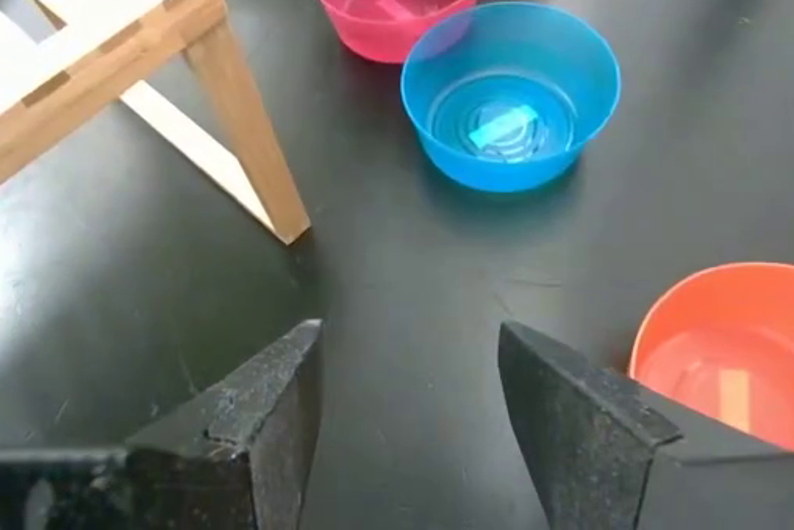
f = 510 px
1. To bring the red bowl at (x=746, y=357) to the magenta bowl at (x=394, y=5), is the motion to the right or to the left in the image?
left
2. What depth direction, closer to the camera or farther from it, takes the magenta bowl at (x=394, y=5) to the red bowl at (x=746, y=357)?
closer
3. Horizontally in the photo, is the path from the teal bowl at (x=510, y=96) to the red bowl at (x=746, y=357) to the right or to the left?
right
